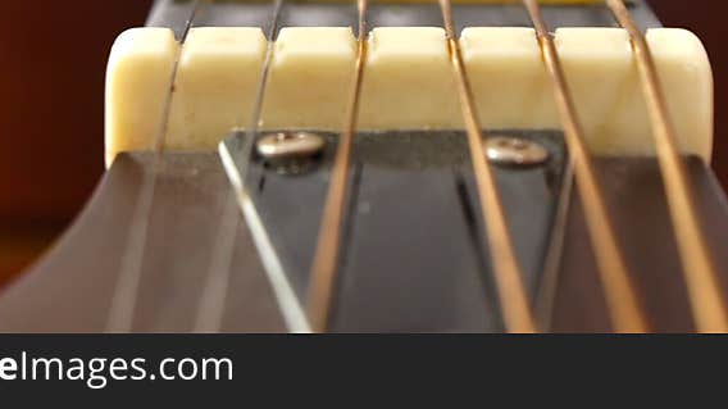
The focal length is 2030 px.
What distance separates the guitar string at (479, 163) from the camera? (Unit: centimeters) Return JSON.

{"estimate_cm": 15.1}

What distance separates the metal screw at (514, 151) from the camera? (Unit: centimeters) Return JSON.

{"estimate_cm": 15.1}

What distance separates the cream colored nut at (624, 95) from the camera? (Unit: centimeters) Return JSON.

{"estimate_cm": 15.5}

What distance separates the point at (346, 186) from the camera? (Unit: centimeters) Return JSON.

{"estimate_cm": 14.7}

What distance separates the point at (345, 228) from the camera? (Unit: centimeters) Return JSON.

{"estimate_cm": 14.2}

